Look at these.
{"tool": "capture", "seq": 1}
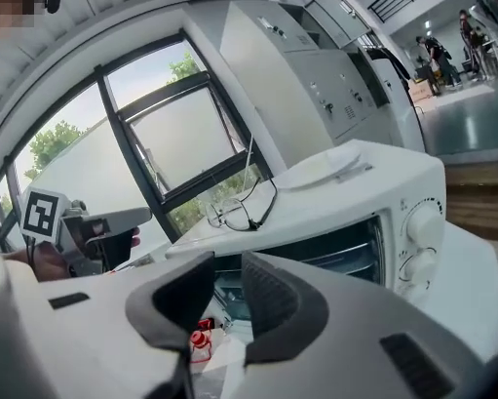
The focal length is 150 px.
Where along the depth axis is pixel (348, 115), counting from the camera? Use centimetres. 59.2 centimetres
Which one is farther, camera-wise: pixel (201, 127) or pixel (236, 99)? pixel (201, 127)
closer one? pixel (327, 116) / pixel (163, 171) pixel (327, 116)
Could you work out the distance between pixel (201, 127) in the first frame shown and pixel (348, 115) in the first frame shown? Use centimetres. 112.7 centimetres
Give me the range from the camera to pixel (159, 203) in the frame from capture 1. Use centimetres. 97.2 centimetres
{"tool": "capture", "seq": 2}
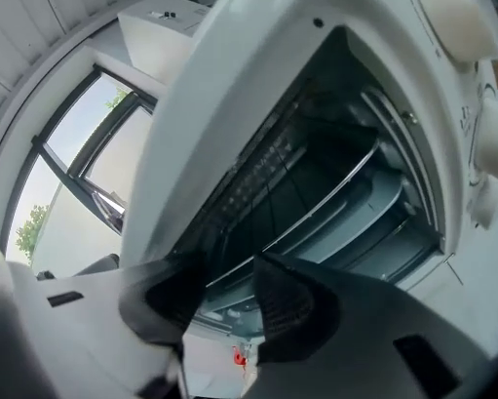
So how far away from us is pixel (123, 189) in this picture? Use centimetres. 93.4 centimetres
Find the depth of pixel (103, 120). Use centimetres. 71.5 centimetres
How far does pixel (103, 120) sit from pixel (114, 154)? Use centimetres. 30.1 centimetres
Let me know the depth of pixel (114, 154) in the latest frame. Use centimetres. 84.5 centimetres
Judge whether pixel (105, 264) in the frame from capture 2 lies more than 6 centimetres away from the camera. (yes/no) yes
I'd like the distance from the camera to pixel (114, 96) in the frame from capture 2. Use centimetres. 82.3 centimetres
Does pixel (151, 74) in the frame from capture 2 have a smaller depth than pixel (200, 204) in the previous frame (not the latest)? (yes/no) yes
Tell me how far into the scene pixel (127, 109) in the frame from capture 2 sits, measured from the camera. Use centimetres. 79.3 centimetres
